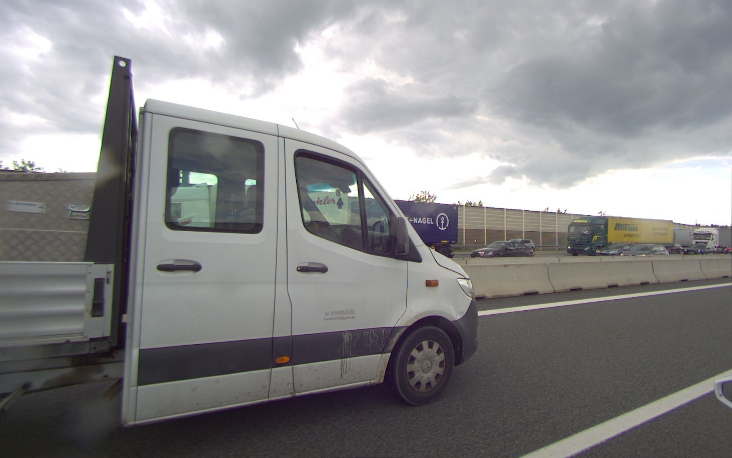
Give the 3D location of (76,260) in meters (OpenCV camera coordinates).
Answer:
(-1.63, 0.15, 2.08)

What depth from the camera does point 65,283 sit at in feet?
6.78

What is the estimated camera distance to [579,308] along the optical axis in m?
7.92

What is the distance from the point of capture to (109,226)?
2.21m

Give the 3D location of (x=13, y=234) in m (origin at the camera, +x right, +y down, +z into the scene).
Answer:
(-1.84, 0.02, 1.94)

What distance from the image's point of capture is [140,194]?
2.20 m

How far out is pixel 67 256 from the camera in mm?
2051

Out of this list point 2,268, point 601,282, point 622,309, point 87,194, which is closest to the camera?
point 2,268

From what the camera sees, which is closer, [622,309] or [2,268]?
[2,268]

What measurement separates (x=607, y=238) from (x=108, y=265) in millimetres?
43615

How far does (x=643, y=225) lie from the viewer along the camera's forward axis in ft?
135

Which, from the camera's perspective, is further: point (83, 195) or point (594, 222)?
point (594, 222)

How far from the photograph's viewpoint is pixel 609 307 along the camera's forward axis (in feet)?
26.5

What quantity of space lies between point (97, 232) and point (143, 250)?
247mm

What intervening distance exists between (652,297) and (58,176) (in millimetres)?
11544

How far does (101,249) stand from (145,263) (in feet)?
0.79

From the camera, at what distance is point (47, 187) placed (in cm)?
206

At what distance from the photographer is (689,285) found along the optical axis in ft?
39.4

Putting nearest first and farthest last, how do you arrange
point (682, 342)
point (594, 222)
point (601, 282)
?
point (682, 342) → point (601, 282) → point (594, 222)

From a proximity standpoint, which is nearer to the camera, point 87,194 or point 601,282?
point 87,194

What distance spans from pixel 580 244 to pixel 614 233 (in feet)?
14.5

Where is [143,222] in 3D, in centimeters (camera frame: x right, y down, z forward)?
(-135, -5, 225)

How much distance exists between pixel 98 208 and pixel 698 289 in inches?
564
